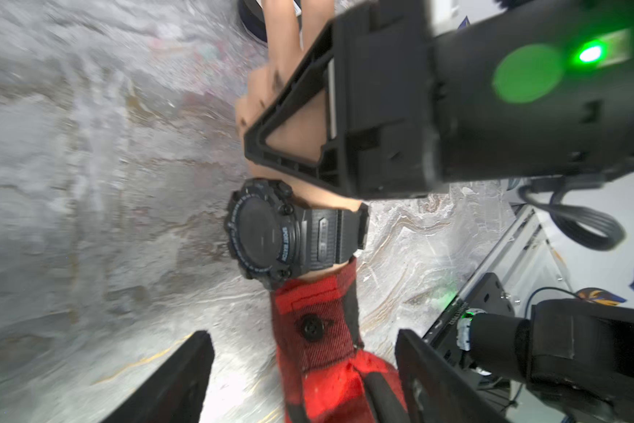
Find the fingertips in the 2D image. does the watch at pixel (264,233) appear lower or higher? higher
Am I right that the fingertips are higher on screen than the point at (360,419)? yes
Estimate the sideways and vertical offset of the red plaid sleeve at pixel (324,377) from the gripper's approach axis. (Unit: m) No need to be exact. 0.01 meters right, 0.05 meters down
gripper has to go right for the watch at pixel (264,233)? no
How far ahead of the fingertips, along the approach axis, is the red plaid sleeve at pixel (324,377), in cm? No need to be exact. 2 centimeters
